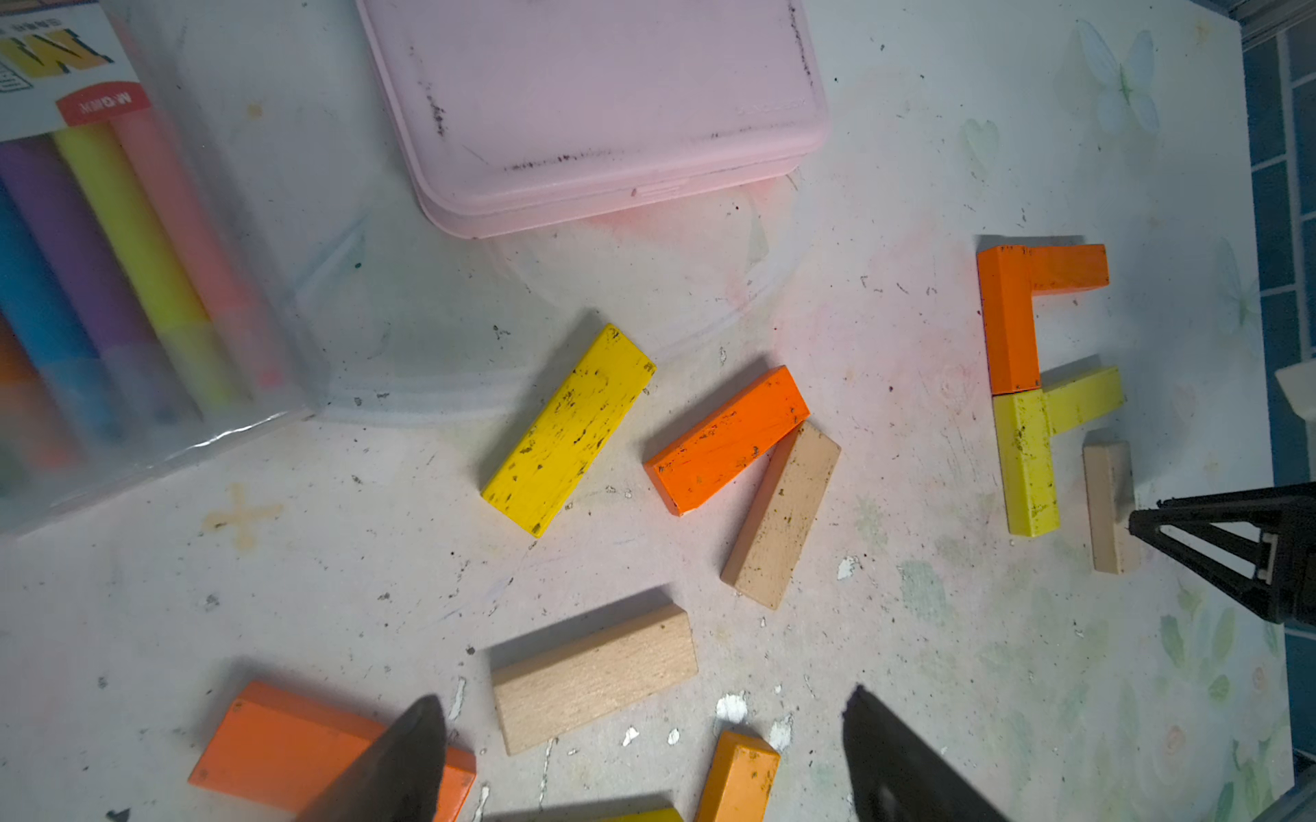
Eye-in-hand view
From the image, estimate how long the orange block near (742, 429) really is.
A: 3.1 cm
B: 5.3 cm
C: 8.9 cm
C
I need the width of the orange block near (742, 429).
A: 7.1 cm
B: 1.9 cm
C: 3.0 cm
D: 4.6 cm
C
Quick check: the orange bar near (1003, 272) wider than 7 cm?
A: No
B: Yes
A
How distant is the orange block near (742, 429) from the pink case near (569, 109)?
A: 28.2 cm
B: 14.8 cm
C: 7.8 cm
B
I want the one farther from the camera, the orange block near (742, 429) or the orange bar near (1003, 272).
A: the orange bar
B: the orange block
A
